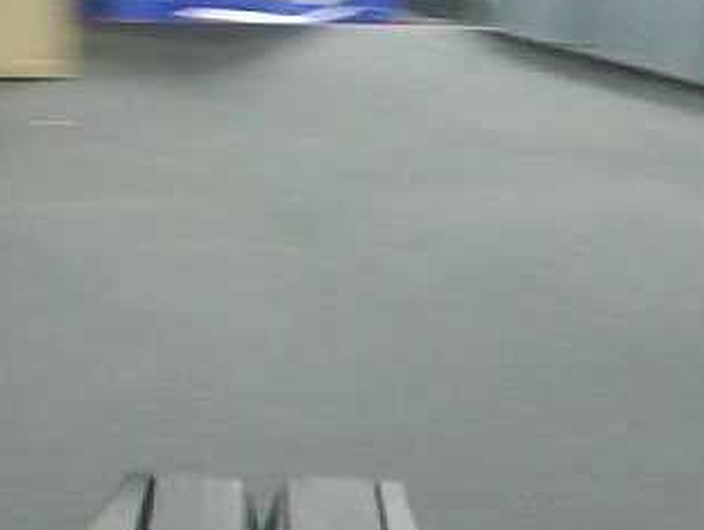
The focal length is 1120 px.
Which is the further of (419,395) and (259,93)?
(259,93)

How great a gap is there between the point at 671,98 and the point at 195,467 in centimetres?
95.5

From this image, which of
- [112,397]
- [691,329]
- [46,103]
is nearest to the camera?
[112,397]

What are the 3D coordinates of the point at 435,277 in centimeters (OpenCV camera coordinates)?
(4.5, 0.7, 61.8)

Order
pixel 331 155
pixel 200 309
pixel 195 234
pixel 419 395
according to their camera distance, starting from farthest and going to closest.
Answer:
pixel 331 155, pixel 195 234, pixel 200 309, pixel 419 395

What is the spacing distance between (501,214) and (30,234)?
1.007ft

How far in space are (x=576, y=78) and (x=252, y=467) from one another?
101.6 cm

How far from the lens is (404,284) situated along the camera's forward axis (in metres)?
0.604

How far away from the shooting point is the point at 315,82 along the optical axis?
1138 millimetres

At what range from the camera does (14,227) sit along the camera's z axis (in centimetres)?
61.7

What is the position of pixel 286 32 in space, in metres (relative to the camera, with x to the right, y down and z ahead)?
(-0.085, -0.298, 1.454)

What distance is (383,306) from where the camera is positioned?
1.868 feet

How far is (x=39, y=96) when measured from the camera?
94.2cm

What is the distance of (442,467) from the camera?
424 millimetres

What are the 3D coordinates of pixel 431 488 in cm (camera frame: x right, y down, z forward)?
(2.9, 8.1, 40.8)

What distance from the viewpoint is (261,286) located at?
577mm

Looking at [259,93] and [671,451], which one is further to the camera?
[259,93]

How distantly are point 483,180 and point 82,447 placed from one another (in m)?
0.483

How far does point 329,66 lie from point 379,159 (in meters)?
0.417

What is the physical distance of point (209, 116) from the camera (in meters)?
0.941

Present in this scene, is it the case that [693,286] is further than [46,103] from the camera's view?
No

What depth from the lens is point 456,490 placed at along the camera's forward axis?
0.409 m

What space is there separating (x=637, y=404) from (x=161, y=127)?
19.45 inches
